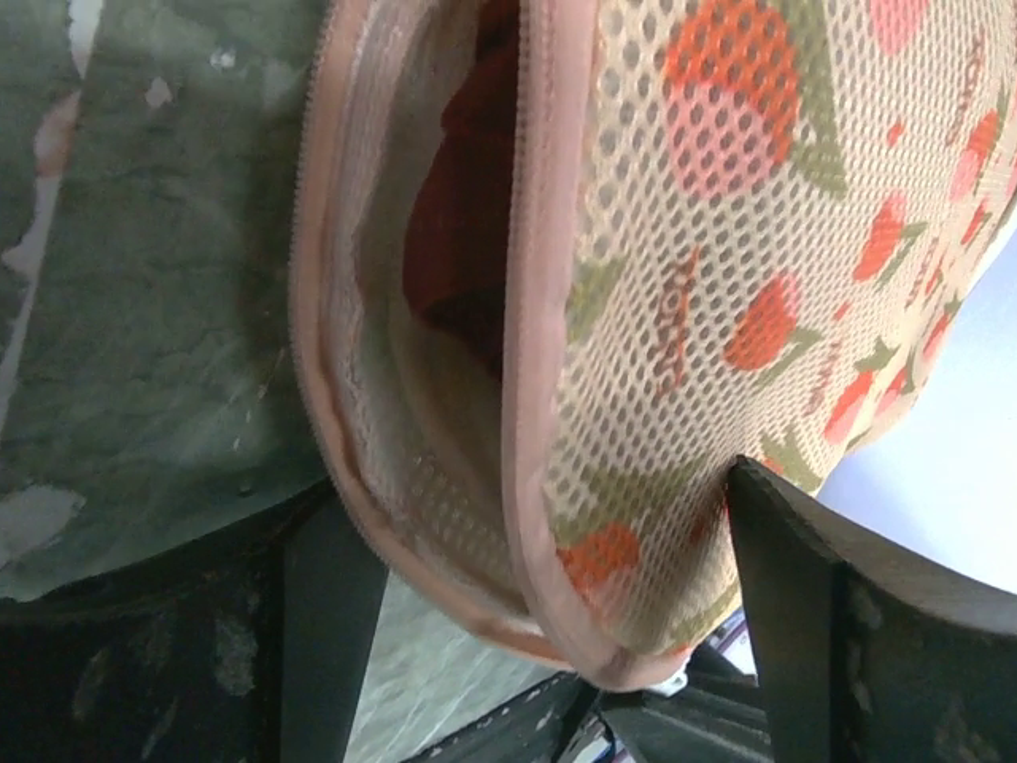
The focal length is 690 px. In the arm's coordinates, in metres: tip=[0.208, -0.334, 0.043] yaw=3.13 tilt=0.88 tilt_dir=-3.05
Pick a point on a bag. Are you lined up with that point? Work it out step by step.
Bag: at (749, 154)
Going straight down, the gripper lands at: (562, 466)
Offset right in the picture ≈ 0.019 m
Offset up in the picture ≈ 0.072 m
Picture right, in the arm's axes = (cos(yaw), sin(yaw)) = (cos(3.13), sin(3.13)) = (-1.000, 0.012)
Picture up, in the arm's axes = (-sin(yaw), cos(yaw)) = (-0.012, -1.000)
Move = offset right * picture right + offset up * picture up = 0.019 * (-1.000, 0.012) + 0.072 * (-0.012, -1.000) = (-0.020, -0.072) m
Goal = tip + move = (0.208, -0.334) + (-0.020, -0.072) = (0.188, -0.406) m
Length of the move = sqrt((-0.020)^2 + (-0.072)^2) = 0.075 m
Lined up (within 0.02 m)? 0.075 >= 0.02, so no
